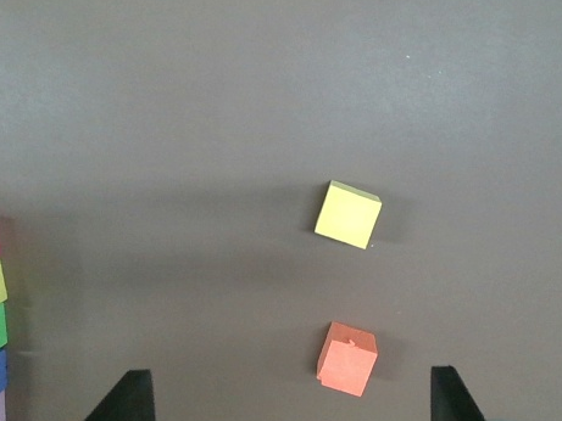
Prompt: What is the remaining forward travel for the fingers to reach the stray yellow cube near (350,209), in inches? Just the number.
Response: 15.0

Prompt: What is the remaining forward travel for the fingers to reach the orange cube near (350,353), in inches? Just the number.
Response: 15.3

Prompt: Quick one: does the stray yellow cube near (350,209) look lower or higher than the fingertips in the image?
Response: higher

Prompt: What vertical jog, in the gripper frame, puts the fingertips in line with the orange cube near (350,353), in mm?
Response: down by 169

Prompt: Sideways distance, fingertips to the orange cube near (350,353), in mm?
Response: right by 46

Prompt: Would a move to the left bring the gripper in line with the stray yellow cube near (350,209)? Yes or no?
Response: no

